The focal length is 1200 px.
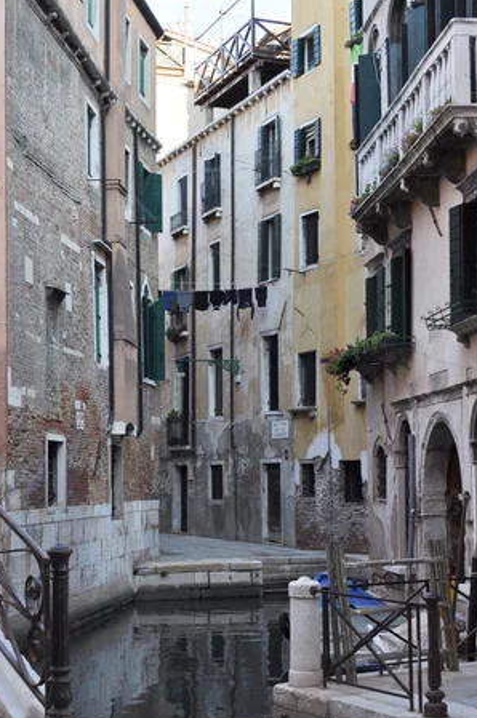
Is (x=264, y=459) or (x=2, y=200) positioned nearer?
(x=2, y=200)

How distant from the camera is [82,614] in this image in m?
18.9

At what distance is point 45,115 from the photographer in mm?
18435

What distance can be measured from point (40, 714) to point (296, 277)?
2533 centimetres

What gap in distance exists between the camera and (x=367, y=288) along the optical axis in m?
20.1

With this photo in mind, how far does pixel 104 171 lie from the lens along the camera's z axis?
2197cm

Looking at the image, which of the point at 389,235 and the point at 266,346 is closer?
the point at 389,235

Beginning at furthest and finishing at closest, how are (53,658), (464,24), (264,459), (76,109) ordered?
(264,459), (76,109), (464,24), (53,658)

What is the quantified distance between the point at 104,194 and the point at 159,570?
7174 millimetres

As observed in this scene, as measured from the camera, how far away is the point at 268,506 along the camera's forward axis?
1263 inches

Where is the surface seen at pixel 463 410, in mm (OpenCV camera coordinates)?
(2731, 622, 14626)

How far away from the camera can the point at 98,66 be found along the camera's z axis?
835 inches

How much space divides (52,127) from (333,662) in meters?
11.5

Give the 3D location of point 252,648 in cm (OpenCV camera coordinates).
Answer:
(20, 422, 1750)

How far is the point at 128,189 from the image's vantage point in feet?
79.5

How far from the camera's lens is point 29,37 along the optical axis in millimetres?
17607

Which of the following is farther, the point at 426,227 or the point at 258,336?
the point at 258,336

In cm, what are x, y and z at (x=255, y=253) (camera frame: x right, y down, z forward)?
(47, -294, 3342)

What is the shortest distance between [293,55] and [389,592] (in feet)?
56.3

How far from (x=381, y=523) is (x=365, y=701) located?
10.7m

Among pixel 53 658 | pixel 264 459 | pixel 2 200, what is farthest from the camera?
pixel 264 459

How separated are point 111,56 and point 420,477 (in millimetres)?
10408

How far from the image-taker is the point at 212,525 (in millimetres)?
34858
